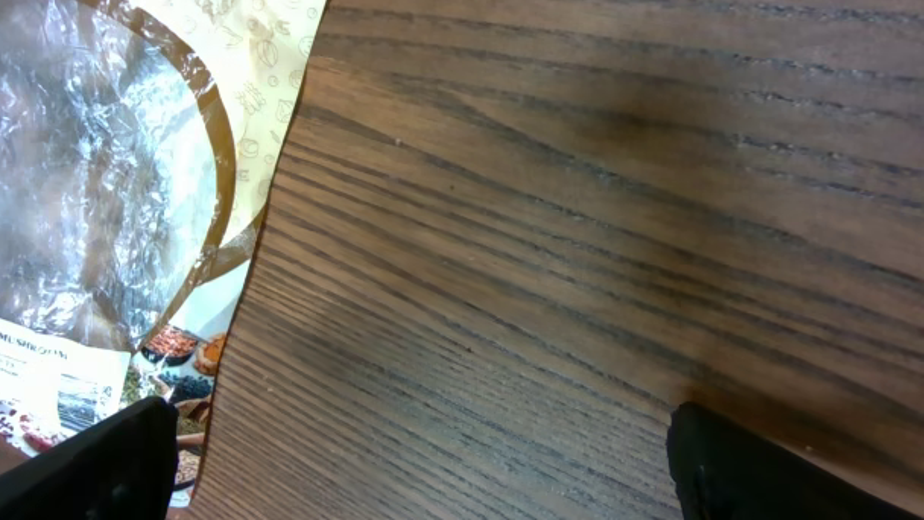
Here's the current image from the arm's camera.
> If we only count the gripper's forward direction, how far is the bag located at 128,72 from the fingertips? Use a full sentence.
The axial distance from the jaws to the bag located at 128,72 is 53 mm.
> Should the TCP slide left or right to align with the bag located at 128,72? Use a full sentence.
Aligning the TCP with the bag located at 128,72 requires a shift to the left.
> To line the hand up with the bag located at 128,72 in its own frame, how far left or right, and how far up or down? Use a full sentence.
The gripper should go 75 mm to the left and 60 mm up.
